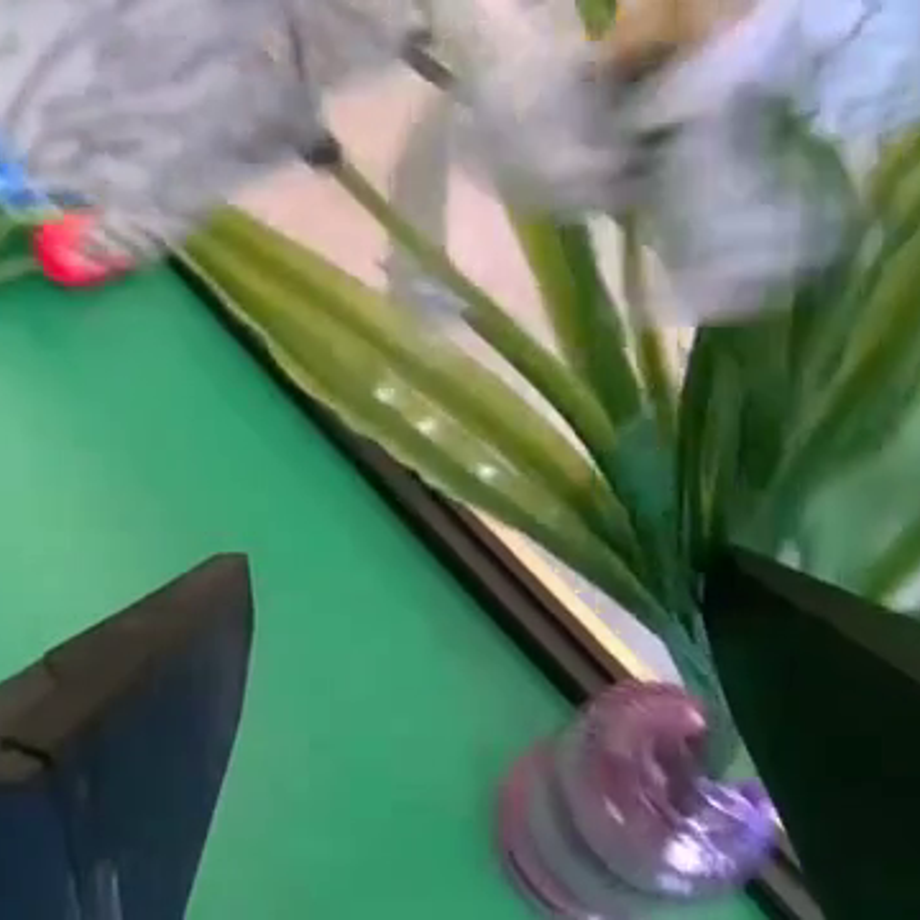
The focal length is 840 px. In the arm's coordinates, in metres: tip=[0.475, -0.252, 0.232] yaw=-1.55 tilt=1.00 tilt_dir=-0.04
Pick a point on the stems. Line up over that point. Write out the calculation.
Stems: pixel (647, 438)
Going straight down, the gripper lands at: (364, 896)
Error right in the image ~ 0.023 m
Error up in the image ~ 0.021 m
Image right, in the arm's axes = (cos(yaw), sin(yaw)) = (cos(-1.55), sin(-1.55)) = (0.021, -1.000)
Image up, in the arm's axes = (-sin(yaw), cos(yaw)) = (1.000, 0.021)
Move = error right * image right + error up * image up = 0.023 * (0.021, -1.000) + 0.021 * (1.000, 0.021) = (0.021, -0.023) m
Goal = tip + move = (0.475, -0.252) + (0.021, -0.023) = (0.496, -0.275) m
Distance to move = sqrt(0.021**2 + (-0.023)**2) = 0.031 m
Lined up before the move (within 0.02 m)? 0.031 >= 0.02, so no
